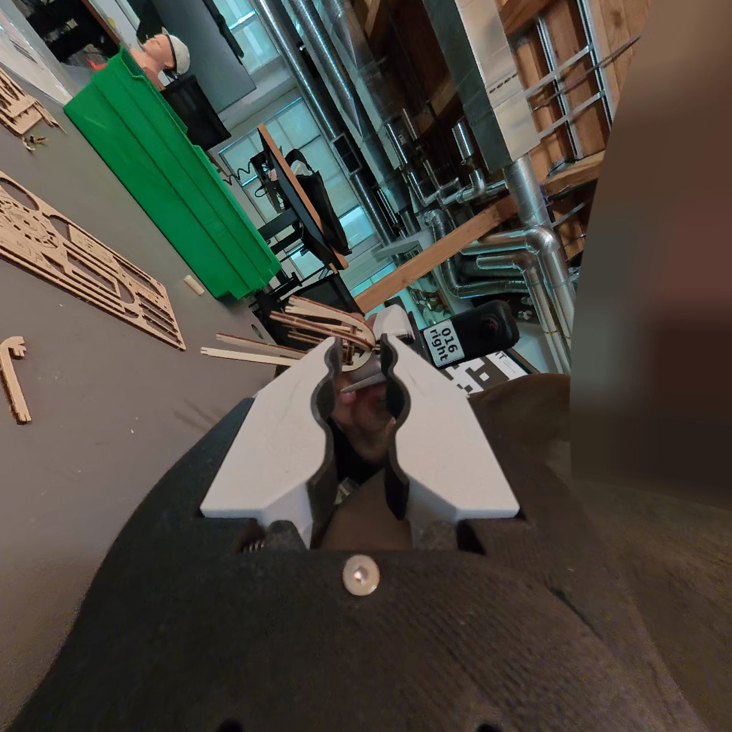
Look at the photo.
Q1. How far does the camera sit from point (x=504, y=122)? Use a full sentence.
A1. Point (x=504, y=122) is at a depth of 226 centimetres.

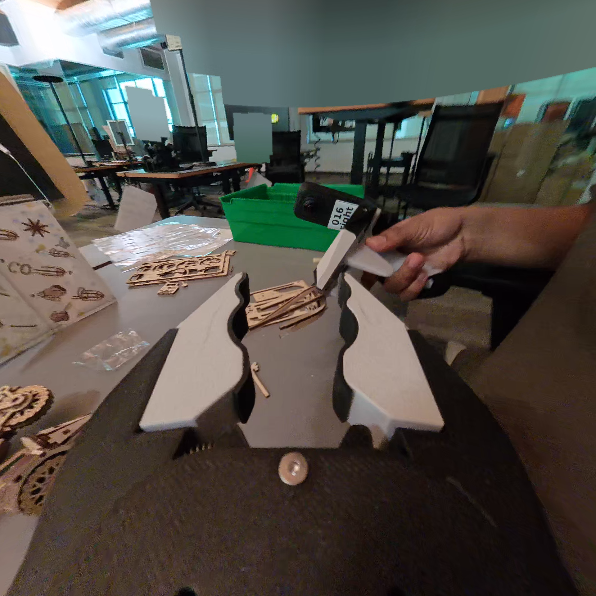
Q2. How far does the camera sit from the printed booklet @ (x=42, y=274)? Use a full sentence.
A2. The printed booklet @ (x=42, y=274) is at a depth of 33 centimetres.

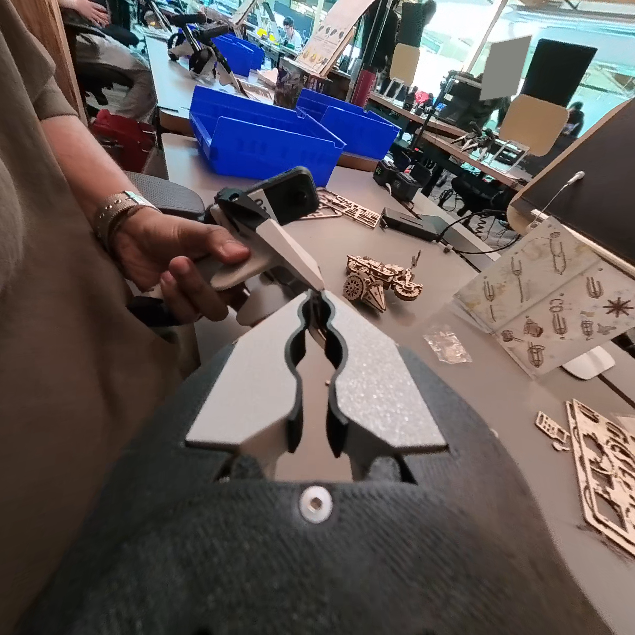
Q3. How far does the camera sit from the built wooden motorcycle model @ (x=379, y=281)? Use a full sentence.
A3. The built wooden motorcycle model @ (x=379, y=281) is at a depth of 38 centimetres.

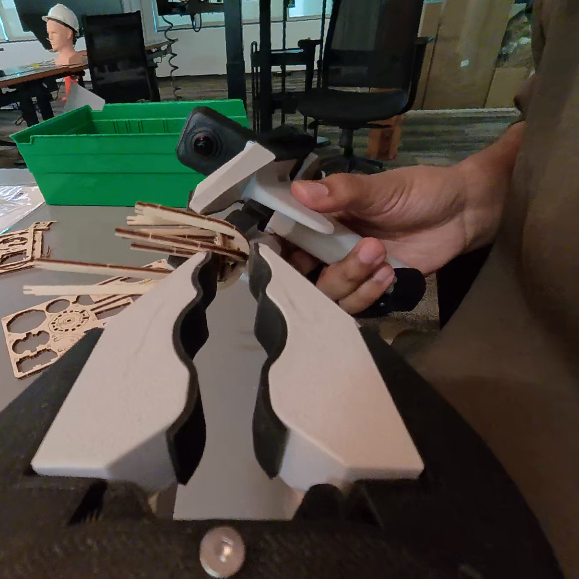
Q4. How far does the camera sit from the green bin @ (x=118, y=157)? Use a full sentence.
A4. The green bin @ (x=118, y=157) is at a depth of 47 centimetres.

